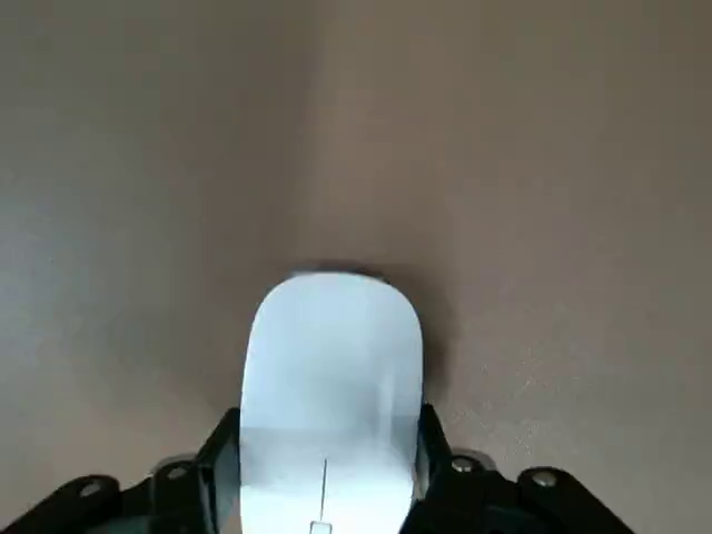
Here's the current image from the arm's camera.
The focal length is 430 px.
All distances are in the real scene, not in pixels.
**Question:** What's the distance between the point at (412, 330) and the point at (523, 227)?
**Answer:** 5.3 cm

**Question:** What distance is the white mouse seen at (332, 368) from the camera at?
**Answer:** 13.2 cm

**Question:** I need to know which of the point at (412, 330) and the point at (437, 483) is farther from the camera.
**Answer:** the point at (412, 330)

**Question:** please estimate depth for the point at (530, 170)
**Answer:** 14.5 cm

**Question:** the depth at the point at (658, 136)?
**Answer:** 14.3 cm

